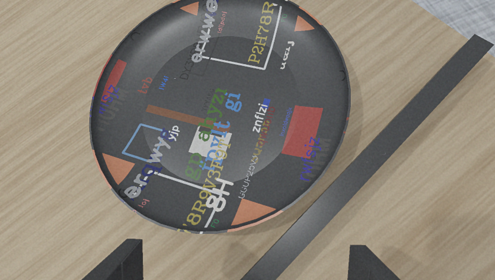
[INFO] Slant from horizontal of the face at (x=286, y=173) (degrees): 20
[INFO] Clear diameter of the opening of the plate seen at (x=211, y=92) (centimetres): 15.6
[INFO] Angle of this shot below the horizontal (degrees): 71
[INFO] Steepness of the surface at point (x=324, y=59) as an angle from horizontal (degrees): 30
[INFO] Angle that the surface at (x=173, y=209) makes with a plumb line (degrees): 62
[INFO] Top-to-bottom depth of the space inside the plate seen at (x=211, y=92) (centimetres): 1.5
